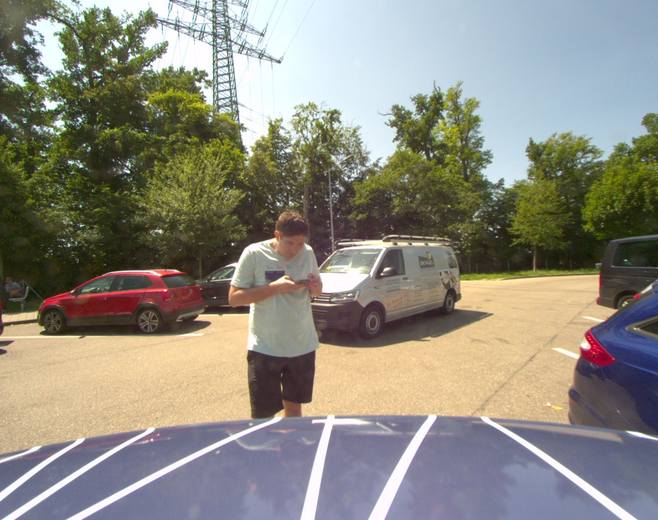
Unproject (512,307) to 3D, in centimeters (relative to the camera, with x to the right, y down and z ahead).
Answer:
(609, 156, 982)

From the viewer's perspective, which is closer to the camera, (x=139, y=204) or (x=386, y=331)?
(x=386, y=331)

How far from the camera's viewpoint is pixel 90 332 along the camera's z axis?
7.89 meters

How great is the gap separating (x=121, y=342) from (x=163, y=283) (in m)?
1.54

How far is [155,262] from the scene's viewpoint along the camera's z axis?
69.7ft

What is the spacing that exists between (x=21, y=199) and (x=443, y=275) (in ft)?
52.6

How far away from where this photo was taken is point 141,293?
22.7ft

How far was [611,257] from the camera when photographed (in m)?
6.87

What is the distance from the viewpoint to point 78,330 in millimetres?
6993

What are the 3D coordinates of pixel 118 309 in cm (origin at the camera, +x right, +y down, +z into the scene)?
(-481, 115, 691)

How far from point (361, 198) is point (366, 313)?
23.4m

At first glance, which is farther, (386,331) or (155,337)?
(155,337)

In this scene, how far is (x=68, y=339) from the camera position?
23.8ft

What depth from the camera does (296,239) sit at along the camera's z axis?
27937 mm

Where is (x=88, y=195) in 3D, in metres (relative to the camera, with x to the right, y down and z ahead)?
(-21.41, -5.75, 27.10)

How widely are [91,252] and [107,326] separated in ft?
54.3

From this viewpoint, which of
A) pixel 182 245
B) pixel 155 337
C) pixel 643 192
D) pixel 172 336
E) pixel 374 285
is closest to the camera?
pixel 374 285

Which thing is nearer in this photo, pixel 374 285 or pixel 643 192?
pixel 374 285

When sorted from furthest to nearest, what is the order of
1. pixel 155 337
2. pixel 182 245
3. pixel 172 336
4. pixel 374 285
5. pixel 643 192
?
1. pixel 643 192
2. pixel 182 245
3. pixel 172 336
4. pixel 155 337
5. pixel 374 285

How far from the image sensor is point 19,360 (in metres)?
5.70

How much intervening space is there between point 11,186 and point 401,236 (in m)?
27.8

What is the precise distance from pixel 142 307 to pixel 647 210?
33.4 metres

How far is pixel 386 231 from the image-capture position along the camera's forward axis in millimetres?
27853
